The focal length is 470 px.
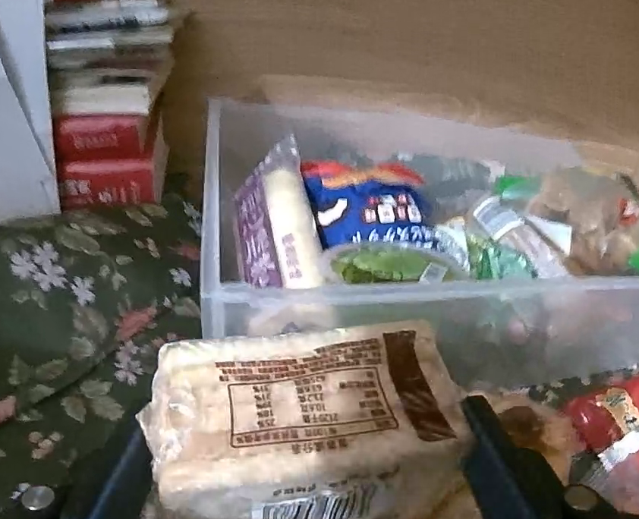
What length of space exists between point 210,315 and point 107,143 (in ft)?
0.543

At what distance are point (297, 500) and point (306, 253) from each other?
0.117m

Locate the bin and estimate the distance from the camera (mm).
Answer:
[448,300], 152 mm

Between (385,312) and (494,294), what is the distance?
0.134 feet

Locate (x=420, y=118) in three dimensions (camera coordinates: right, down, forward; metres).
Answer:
(0.088, -0.123, 0.388)

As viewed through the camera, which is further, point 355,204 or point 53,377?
point 355,204

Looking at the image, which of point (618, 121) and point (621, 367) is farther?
point (618, 121)

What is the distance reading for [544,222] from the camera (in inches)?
9.68

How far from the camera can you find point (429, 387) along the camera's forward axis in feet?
0.348

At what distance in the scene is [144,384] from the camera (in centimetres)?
18.6

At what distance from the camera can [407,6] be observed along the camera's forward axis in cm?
32.4

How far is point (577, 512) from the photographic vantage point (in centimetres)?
6.5

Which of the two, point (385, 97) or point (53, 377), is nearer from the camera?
point (53, 377)

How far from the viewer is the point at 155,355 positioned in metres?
0.199

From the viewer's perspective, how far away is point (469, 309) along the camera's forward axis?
0.520ft

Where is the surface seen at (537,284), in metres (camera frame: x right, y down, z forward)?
(0.081, 0.009, 0.161)

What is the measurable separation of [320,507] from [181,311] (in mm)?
147

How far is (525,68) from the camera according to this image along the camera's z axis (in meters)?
0.373
